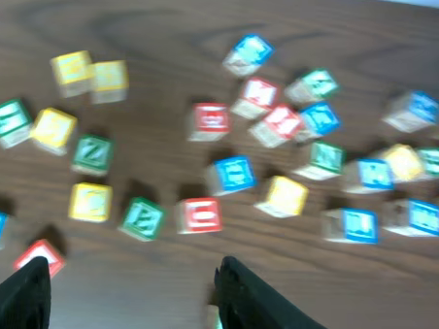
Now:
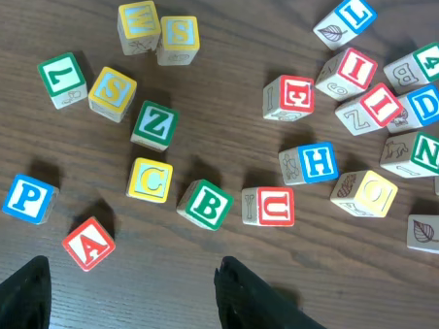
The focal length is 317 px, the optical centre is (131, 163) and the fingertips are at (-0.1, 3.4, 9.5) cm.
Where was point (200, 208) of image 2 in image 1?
[137, 222]
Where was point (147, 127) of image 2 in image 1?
[85, 157]
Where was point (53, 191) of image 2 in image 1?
[5, 220]
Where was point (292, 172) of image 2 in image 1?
[216, 184]
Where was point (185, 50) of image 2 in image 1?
[117, 89]
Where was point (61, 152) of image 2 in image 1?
[12, 186]
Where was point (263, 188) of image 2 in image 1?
[190, 200]
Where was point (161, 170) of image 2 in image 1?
[100, 192]
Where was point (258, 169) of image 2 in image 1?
[189, 184]
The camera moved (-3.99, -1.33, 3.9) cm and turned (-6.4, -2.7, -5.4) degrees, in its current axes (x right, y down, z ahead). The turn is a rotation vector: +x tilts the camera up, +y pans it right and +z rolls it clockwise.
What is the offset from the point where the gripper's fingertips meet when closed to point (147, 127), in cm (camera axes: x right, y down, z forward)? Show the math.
In image 1: (85, 157)
Lens distortion: small
Corrected for the turn = (85, 157) rotated by (6.4, 2.7, 5.4) degrees = (102, 118)
Disparity in x = 102 - 147 = -45 px
Pixels from centre = 102 - 131 = -29 px
Depth = (focal length × move right - pixels from centre × move ahead) / disparity = (317 × (-3.99) - (-29) × 3.9) / (-45) = (-1264.83 - (-113.1)) / (-45) = -1151.73 / (-45) = 25.6 cm
Right of the camera = (x - centre x) × depth / focal length = (147 - 131) × 25.6 / 317 = 1.3 cm
Down from the camera = (y - centre y) × depth / focal length = (127 - 163) × 25.6 / 317 = -2.9 cm
Offset = (right, down, depth) - fingertips = (1.3, -2.9, 25.6) - (-0.1, 3.4, 9.5) = (1.4, -6.3, 16.1) cm
Between the fingers? no
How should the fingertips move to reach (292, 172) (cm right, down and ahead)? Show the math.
In image 1: (216, 184)
Lens distortion: small
Corrected for the turn = (216, 184) rotated by (6.4, 2.7, 5.4) degrees = (231, 157)
Disparity in x = 231 - 292 = -61 px
Pixels from centre = 231 - 131 = 100 px
Depth = (focal length × move right - pixels from centre × move ahead) / disparity = (317 × (-3.99) - 100 × 3.9) / (-61) = (-1264.83 - 390) / (-61) = -1654.83 / (-61) = 27.1 cm
Right of the camera ≈ 14.0 cm
Down from the camera ≈ 0.7 cm
Offset = (right, down, depth) - fingertips = (14.0, 0.7, 27.1) - (-0.1, 3.4, 9.5) = (14.1, -2.7, 17.6) cm
Between the fingers? no
